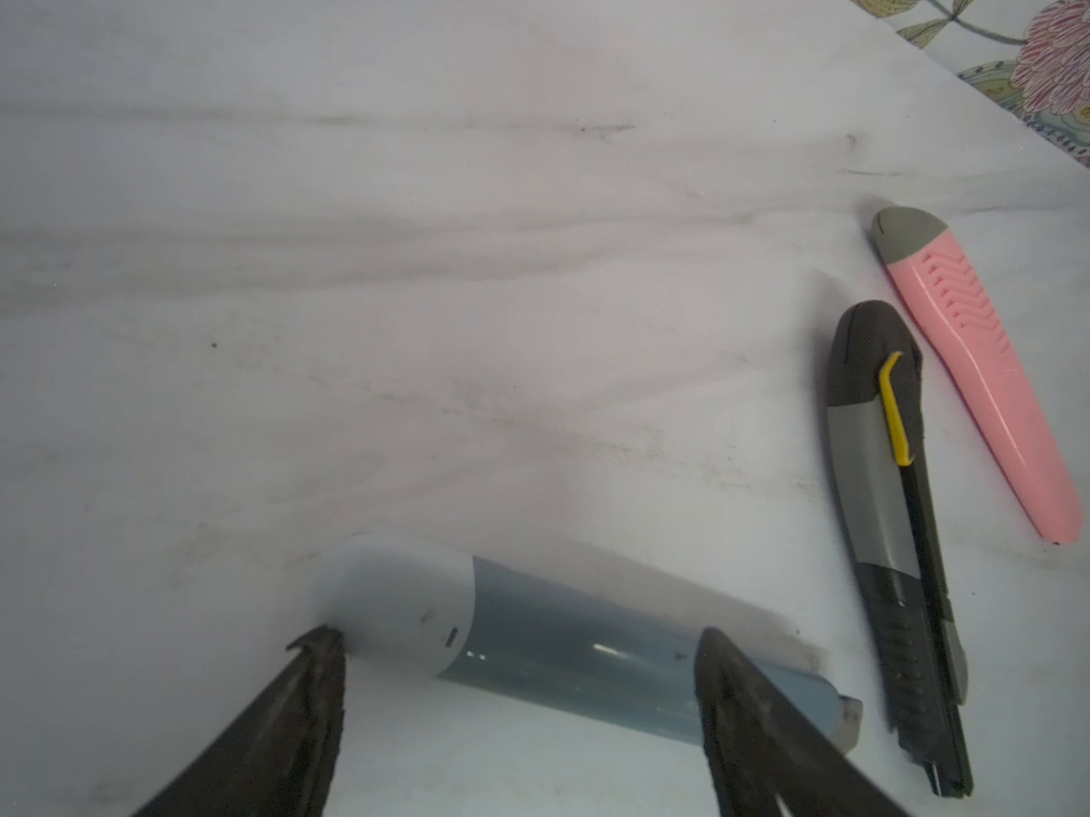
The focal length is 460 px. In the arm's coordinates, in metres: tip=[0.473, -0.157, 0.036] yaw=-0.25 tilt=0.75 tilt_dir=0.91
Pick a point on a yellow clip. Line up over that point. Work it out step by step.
Yellow clip: pixel (896, 421)
Where the gripper would land: (518, 653)
Error right in the picture ≈ 0.126 m
Error up in the picture ≈ 0.053 m
Picture right, in the arm's axes = (cos(yaw), sin(yaw)) = (cos(-0.25), sin(-0.25)) = (0.969, -0.247)
Picture up, in the arm's axes = (-sin(yaw), cos(yaw)) = (0.247, 0.969)
Move = error right * picture right + error up * picture up = 0.126 * (0.969, -0.247) + 0.053 * (0.247, 0.969) = (0.135, 0.020) m
Goal = tip + move = (0.473, -0.157) + (0.135, 0.020) = (0.608, -0.137) m
Distance to move = sqrt(0.135^2 + 0.020^2) = 0.136 m
Lined up before the move (within 0.02 m)? 0.136 >= 0.02, so no
